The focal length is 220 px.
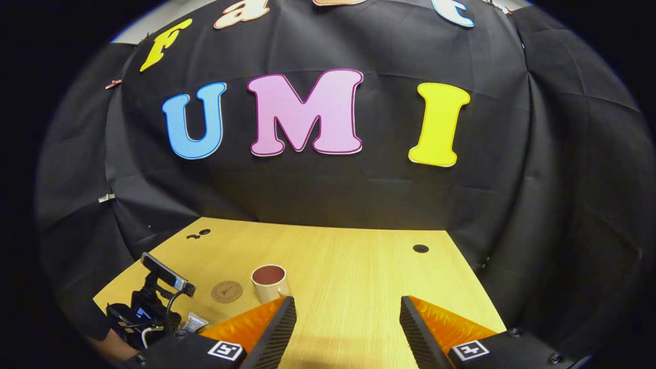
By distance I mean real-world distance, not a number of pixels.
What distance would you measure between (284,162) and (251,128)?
173 millimetres

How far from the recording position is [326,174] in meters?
0.68

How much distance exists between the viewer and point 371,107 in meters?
0.58

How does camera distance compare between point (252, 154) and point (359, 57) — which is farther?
point (252, 154)

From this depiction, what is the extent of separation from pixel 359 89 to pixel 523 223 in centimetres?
74.8

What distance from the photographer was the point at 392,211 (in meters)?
0.69

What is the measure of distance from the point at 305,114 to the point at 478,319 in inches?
29.16

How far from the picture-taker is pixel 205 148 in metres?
0.69

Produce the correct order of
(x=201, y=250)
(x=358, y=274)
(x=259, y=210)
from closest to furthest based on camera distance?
(x=358, y=274) → (x=201, y=250) → (x=259, y=210)

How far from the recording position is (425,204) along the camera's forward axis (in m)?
0.66

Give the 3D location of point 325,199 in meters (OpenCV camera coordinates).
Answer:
(-0.009, 0.057, 0.718)

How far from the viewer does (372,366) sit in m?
0.22

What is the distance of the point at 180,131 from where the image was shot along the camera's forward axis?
65.3 cm

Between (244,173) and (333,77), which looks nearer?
(333,77)

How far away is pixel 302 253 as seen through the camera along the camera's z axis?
24.05 inches

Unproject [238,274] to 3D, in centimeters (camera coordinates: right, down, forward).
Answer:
(-25.1, 26.9, 50.2)

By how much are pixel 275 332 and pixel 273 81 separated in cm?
68.4

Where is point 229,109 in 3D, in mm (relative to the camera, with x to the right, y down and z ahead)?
(-331, -291, 626)

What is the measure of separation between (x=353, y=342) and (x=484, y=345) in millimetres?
333

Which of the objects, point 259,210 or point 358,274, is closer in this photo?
point 358,274

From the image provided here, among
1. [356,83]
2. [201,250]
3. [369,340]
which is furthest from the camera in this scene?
[201,250]

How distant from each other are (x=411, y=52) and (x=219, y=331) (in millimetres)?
757

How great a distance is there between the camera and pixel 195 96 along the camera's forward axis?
0.61 meters
